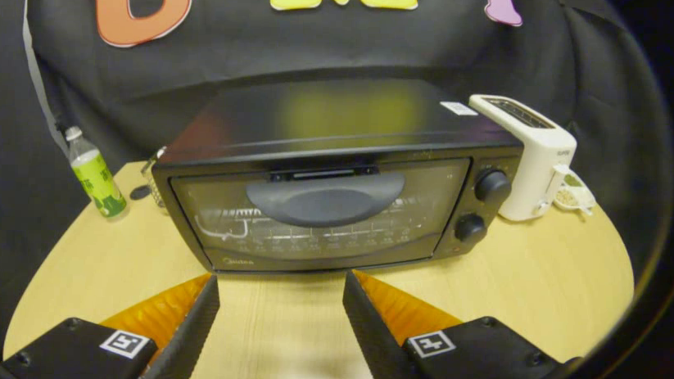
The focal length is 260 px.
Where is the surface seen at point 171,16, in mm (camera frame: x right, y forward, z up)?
(-369, 399, 480)

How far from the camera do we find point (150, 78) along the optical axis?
0.475 metres

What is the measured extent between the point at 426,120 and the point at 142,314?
25.1 cm

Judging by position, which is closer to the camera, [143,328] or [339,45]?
[143,328]

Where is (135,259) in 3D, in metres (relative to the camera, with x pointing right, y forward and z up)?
(-0.290, 0.293, -0.127)

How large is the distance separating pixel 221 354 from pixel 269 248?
0.148 metres

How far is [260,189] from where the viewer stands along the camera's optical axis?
0.174 metres

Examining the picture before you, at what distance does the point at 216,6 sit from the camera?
0.418 meters

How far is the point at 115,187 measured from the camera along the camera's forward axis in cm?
34.1

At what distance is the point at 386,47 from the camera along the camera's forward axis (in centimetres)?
54.5

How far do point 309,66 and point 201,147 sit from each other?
18.63 inches

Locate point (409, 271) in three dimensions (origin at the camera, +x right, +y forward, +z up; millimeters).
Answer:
(94, 305, -115)

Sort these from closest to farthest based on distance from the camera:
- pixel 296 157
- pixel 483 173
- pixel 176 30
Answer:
1. pixel 296 157
2. pixel 483 173
3. pixel 176 30

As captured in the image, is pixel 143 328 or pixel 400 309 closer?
pixel 143 328

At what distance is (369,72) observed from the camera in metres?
0.578

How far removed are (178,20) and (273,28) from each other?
0.241 m

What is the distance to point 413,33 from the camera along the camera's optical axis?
1.744 ft

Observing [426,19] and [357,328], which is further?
[426,19]

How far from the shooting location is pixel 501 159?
18.9cm

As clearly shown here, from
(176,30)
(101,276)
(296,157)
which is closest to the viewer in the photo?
(296,157)

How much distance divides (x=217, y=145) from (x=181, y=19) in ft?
1.803

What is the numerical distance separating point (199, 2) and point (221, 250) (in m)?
0.634

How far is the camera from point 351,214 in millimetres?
173
